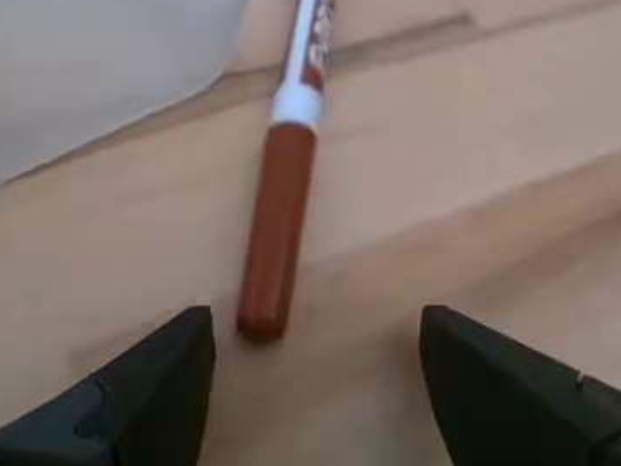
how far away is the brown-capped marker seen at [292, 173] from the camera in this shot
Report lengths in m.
0.116 m
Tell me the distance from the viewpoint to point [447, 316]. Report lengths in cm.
10.1 cm
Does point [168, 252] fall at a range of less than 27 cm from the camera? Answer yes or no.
yes
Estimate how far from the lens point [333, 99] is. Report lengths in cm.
13.7 cm
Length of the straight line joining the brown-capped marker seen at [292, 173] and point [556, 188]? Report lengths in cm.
6.4 cm
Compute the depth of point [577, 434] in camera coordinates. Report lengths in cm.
6.3 cm
